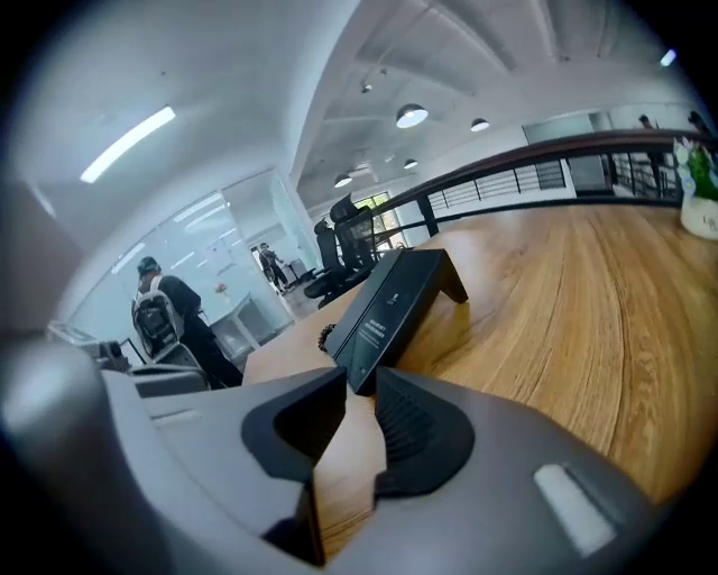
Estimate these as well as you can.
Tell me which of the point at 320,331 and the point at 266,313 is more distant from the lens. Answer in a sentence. The point at 266,313 is deeper.
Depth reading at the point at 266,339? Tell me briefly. Approximately 228 cm.
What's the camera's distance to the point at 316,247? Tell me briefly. Around 263 cm.
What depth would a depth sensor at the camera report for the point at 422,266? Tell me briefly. Roughly 20 cm.
